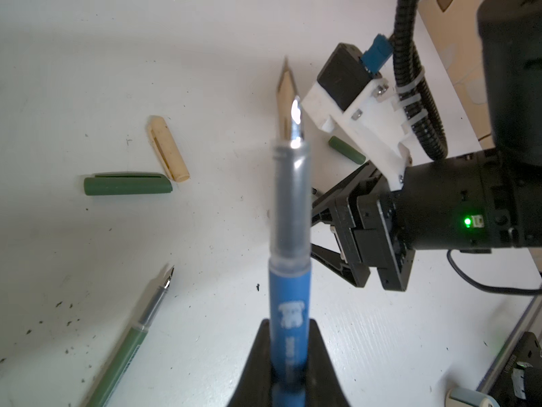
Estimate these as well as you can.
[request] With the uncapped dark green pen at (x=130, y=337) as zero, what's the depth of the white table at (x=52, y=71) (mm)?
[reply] around 35 mm
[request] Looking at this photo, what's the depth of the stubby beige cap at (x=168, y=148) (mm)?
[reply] around 211 mm
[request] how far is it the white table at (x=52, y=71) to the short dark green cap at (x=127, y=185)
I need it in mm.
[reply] around 111 mm
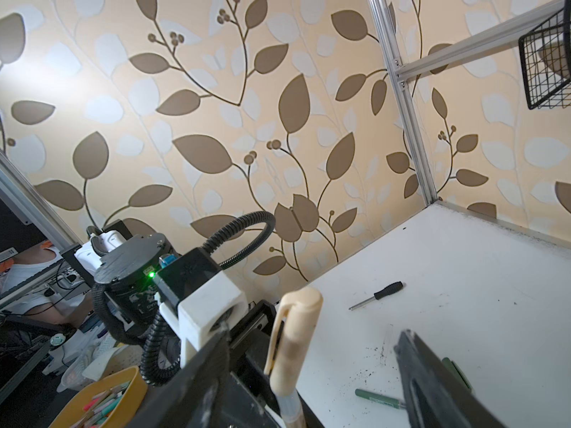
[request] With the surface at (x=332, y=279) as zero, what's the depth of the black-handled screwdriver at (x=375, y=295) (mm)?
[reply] around -149 mm
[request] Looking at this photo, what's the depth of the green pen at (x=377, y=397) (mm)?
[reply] around 408 mm
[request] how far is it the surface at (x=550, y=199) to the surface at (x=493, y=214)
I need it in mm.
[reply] around 163 mm
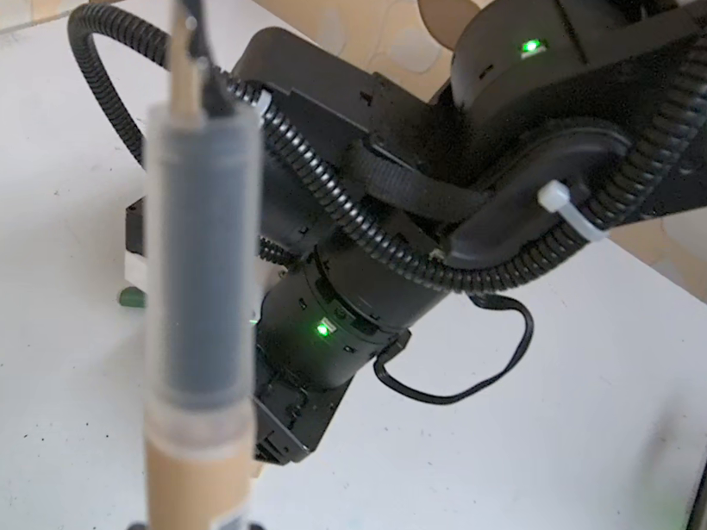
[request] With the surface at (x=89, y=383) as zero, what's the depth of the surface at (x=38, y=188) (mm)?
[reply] around 78 mm
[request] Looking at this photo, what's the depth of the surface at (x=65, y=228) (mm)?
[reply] around 416 mm
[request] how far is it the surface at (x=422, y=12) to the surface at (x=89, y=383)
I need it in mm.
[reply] around 578 mm
